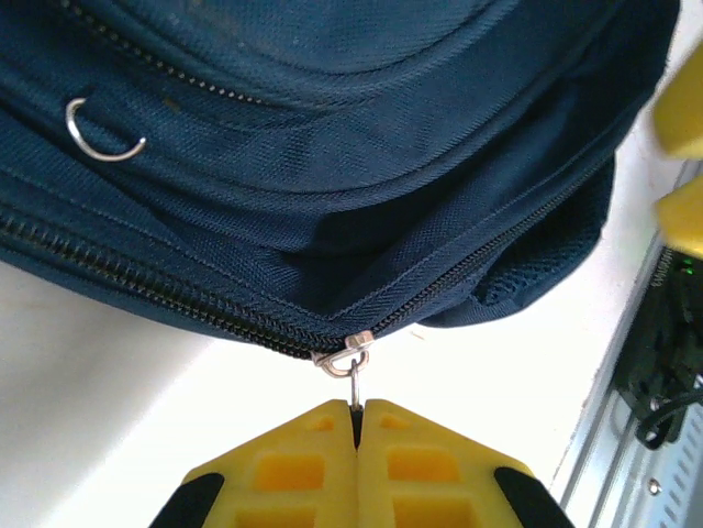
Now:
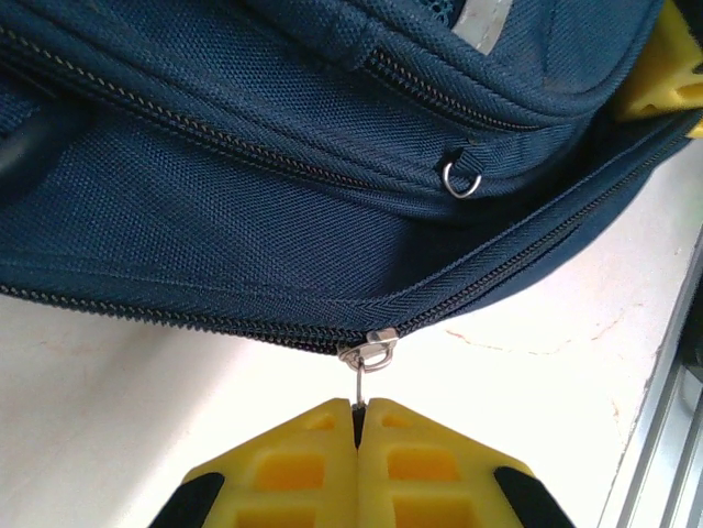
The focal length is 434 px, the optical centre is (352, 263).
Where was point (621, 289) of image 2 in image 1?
[571, 312]
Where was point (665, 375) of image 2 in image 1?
[599, 398]
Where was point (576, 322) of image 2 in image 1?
[530, 337]
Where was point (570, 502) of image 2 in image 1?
hidden
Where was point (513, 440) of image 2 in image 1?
hidden
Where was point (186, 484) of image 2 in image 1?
on the gripper
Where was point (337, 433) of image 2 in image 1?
on the gripper
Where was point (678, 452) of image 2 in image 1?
[607, 466]
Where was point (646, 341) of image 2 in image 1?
[588, 362]
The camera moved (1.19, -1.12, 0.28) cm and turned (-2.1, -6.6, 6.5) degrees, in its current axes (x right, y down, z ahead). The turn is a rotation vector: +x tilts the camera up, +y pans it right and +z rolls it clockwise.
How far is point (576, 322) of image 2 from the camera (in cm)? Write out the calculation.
Match in image 1: (530, 337)
Lens distortion: small
Corrected for the turn = (530, 337) rotated by (2.1, 6.6, -6.5) degrees = (597, 300)
Disparity in y = 300 - 322 = -22 px
Pixels from centre = 300 - 263 = 37 px
Depth = (focal length × move down - pixels from centre × move ahead) / disparity = (434 × (-1.12) - 37 × 0.28) / (-22) = (-486.08 - 10.36) / (-22) = -496.44 / (-22) = 22.6 cm
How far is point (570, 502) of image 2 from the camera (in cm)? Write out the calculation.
Match in image 1: hidden, so can't triangulate
Depth ≈ 20.3 cm
